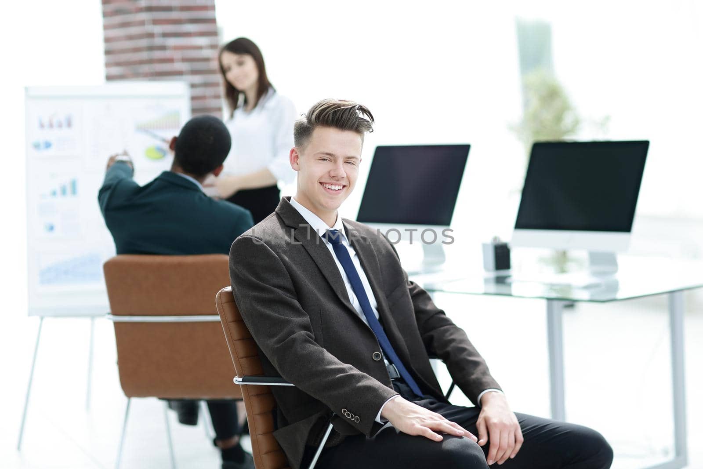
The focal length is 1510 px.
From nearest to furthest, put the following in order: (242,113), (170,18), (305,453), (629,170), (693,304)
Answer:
1. (305,453)
2. (629,170)
3. (242,113)
4. (170,18)
5. (693,304)

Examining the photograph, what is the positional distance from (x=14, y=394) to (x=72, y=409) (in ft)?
2.85

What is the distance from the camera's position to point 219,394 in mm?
5234

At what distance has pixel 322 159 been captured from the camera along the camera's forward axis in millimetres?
3684

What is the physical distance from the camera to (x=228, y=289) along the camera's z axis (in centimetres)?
358

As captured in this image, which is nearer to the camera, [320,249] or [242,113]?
[320,249]

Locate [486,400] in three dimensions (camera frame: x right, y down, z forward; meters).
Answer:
(0.33, 0.40, 3.64)

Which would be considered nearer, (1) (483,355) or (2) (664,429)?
(2) (664,429)

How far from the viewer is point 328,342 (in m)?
3.46

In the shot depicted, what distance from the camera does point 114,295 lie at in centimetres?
512

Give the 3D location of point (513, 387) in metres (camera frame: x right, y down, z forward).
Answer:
(0.89, 0.83, 8.23)

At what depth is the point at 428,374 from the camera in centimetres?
384

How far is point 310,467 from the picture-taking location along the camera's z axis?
3.35 meters

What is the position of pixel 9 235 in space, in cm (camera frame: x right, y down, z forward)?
(-267, 1, 1178)

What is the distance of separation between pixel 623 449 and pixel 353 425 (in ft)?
10.6

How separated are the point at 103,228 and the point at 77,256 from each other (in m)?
0.21

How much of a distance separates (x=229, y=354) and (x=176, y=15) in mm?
4745

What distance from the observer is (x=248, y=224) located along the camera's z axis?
535 centimetres

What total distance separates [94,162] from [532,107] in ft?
18.9

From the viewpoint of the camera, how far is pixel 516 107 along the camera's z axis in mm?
13539

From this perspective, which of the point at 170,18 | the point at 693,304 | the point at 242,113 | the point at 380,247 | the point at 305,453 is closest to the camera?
the point at 305,453

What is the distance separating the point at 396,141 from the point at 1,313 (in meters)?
3.60

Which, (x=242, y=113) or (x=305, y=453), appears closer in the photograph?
(x=305, y=453)
